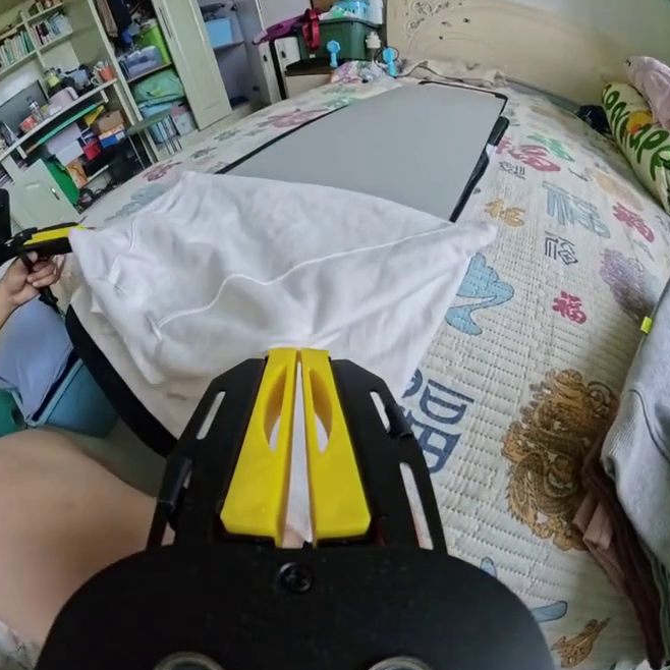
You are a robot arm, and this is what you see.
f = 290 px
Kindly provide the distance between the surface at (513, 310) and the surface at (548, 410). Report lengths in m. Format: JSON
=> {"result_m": 0.141}
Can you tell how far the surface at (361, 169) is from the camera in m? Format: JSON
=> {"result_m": 0.545}
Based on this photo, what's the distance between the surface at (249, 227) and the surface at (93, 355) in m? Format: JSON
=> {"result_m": 0.343}
